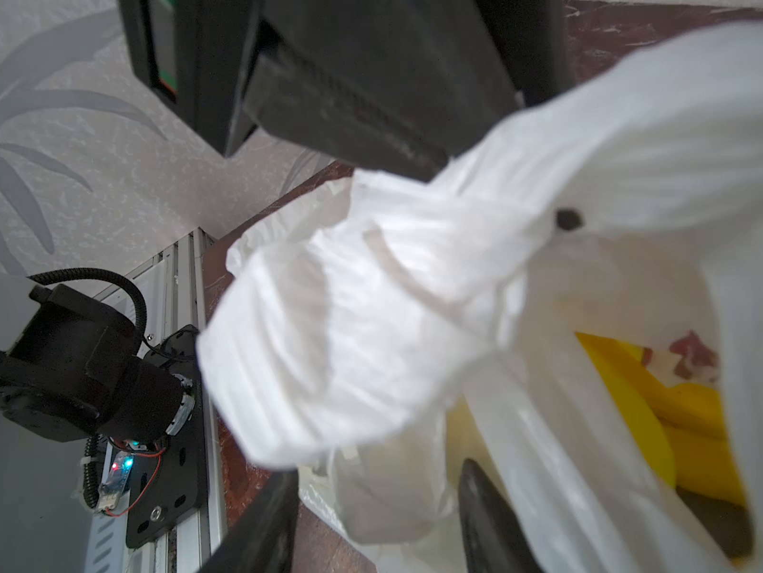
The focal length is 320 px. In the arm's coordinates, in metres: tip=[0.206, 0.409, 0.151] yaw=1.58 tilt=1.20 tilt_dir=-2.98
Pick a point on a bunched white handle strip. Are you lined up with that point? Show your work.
Bunched white handle strip: pixel (373, 308)
Going straight down, the gripper lands at: (376, 472)
Offset right in the picture ≈ 0.024 m
Offset up in the picture ≈ 0.005 m
Picture right, in the arm's axes = (cos(yaw), sin(yaw)) = (cos(1.58), sin(1.58)) = (-0.009, 1.000)
Picture up, in the arm's axes = (-sin(yaw), cos(yaw)) = (-1.000, -0.009)
Move = offset right · picture right + offset up · picture up = 0.024 · (-0.009, 1.000) + 0.005 · (-1.000, -0.009) = (-0.005, 0.024) m
New position = tip + move = (0.206, 0.409) + (-0.005, 0.024) = (0.201, 0.433) m
Distance to move = √((-0.005)² + 0.024²) = 0.025 m
Lined up (within 0.02 m)? 0.025 ≥ 0.02, so no
